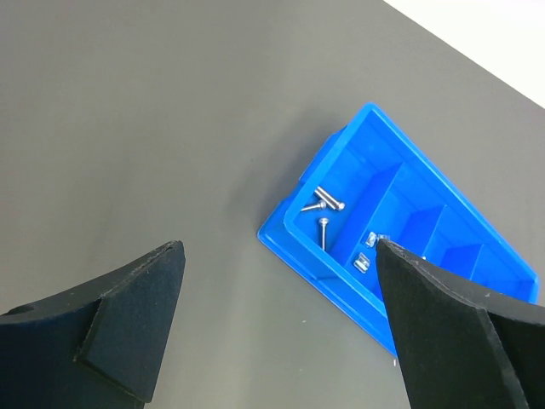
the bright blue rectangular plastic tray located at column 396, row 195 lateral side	Right.
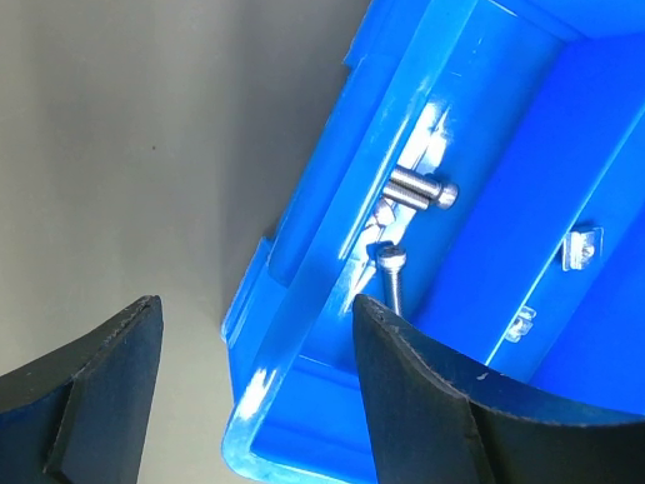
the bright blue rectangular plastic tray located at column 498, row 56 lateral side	Right.
